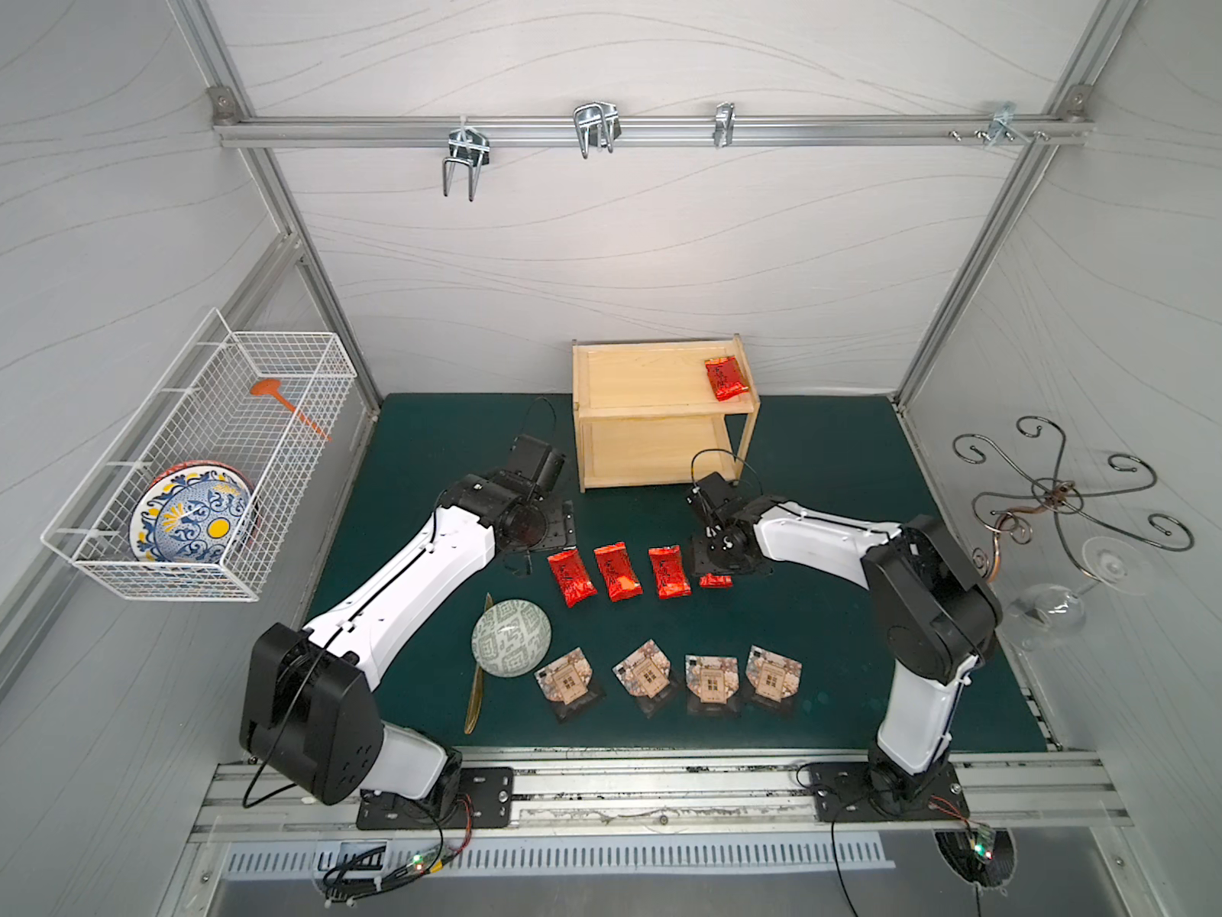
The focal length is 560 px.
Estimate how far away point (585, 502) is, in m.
1.086
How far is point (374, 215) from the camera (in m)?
0.939
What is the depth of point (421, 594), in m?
0.488
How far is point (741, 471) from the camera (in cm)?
105.9
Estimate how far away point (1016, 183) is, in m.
0.892
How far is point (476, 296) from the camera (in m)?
1.068
